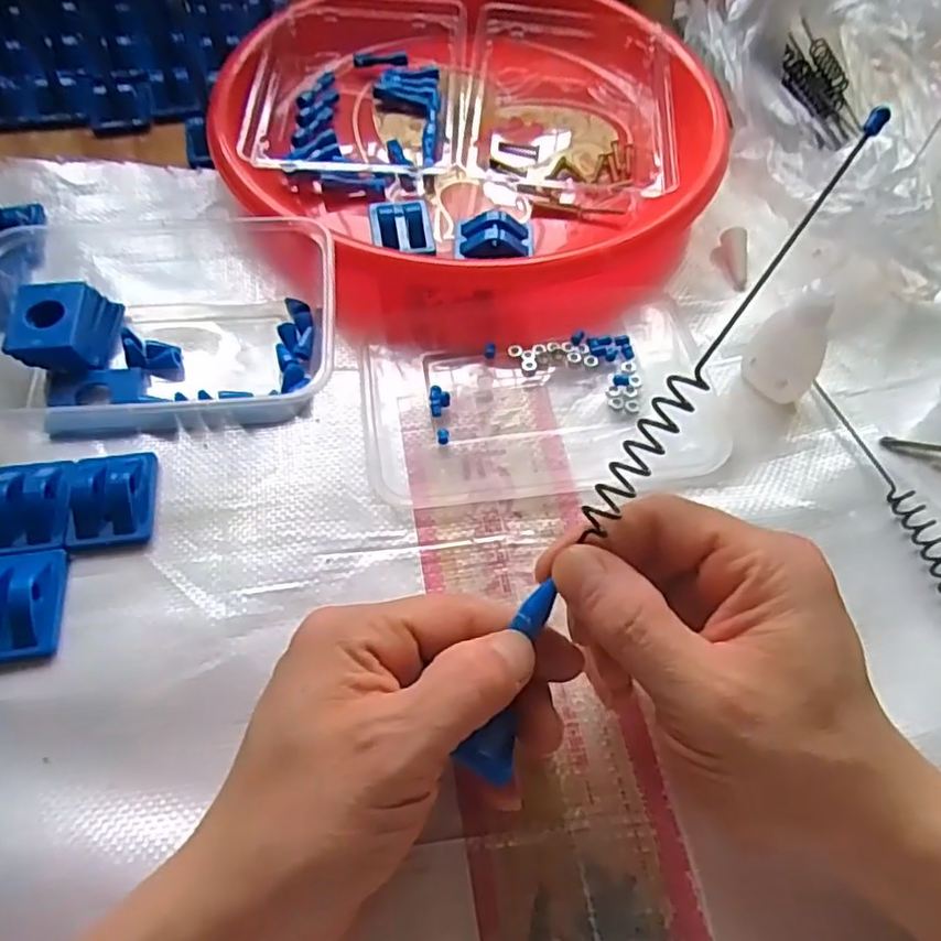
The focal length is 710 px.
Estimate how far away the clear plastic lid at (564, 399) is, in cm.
34.4
